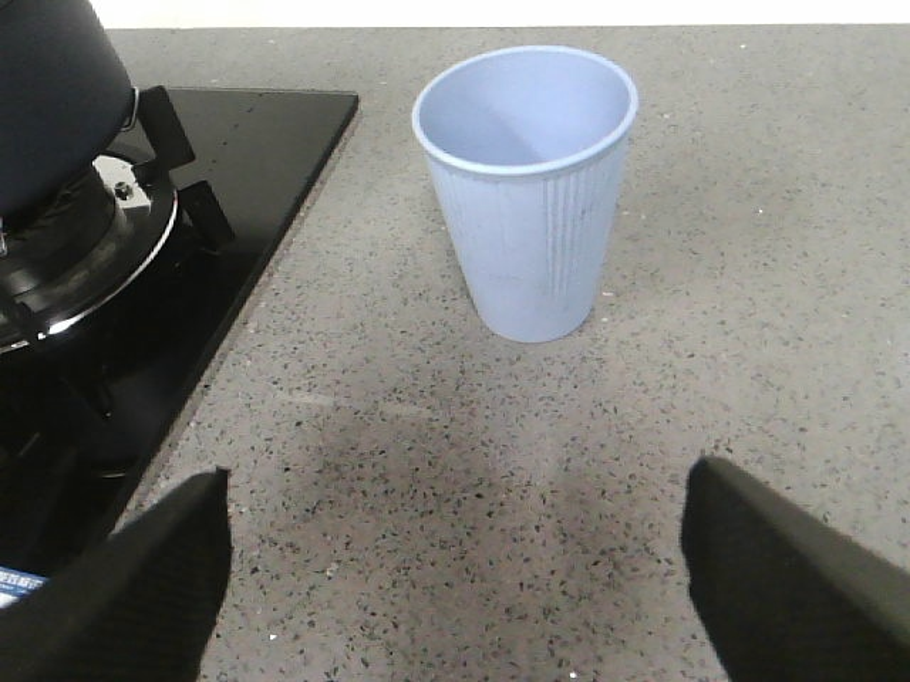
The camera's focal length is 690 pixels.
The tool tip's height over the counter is 14 cm.
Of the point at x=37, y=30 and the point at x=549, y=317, the point at x=549, y=317 is lower.
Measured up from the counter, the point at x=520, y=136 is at 7 cm.
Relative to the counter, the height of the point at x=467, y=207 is 9 cm.
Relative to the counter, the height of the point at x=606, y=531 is 0 cm.
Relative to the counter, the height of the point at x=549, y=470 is 0 cm.
